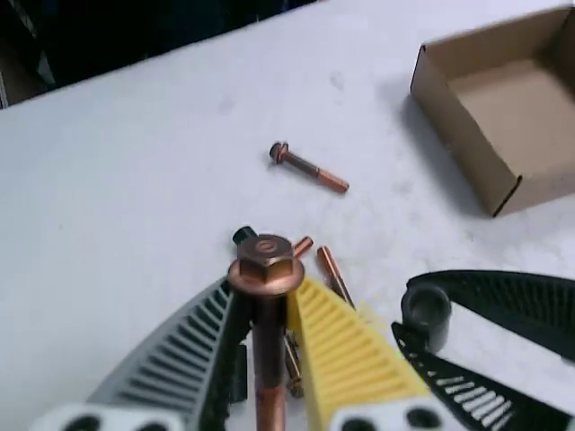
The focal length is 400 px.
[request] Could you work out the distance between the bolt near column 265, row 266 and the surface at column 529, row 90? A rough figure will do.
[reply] ~375 millimeters
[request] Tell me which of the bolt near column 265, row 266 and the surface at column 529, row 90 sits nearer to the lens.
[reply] Going with the bolt near column 265, row 266.
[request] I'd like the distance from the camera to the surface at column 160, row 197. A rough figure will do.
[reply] It's roughly 352 millimeters from the lens.
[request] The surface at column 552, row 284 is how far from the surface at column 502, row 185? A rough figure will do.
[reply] approx 178 millimeters
